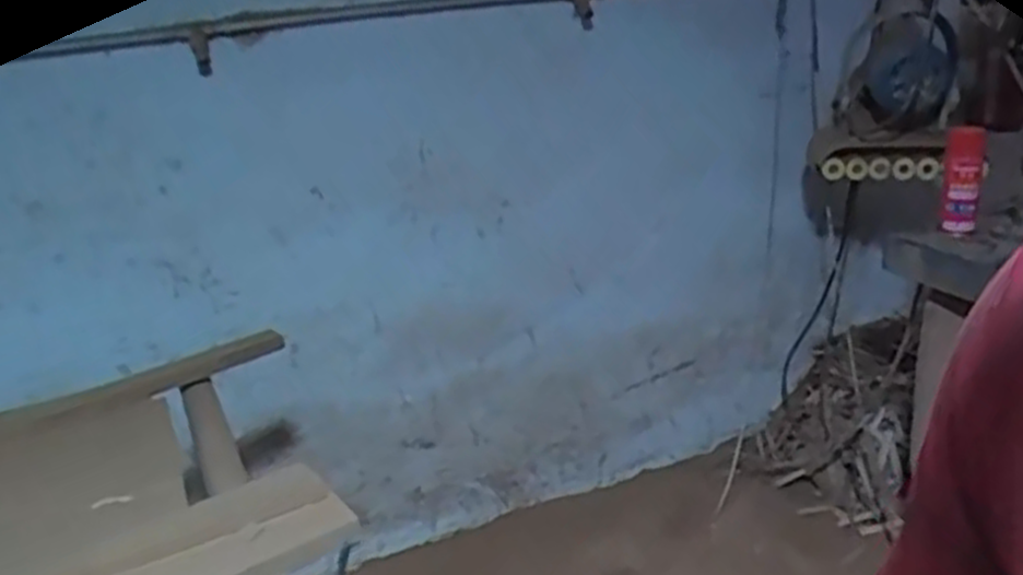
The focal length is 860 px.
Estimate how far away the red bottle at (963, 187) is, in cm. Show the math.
Edge pixels: (968, 126), (957, 234)
Physical span: about 20.6 cm
Span in pixels = sqrt((968 - 957)^2 + (234 - 126)^2) = 109 px
Depth = focal length * physical span / span in pixels = 860 * 20.6 / 109 = 162.5 cm
